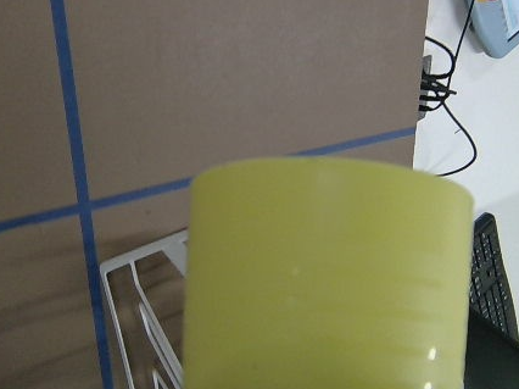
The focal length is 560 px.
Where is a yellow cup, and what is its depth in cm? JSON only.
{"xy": [327, 283], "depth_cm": 10.1}
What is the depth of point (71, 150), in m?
0.463
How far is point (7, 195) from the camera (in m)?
0.446
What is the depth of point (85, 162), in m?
0.472
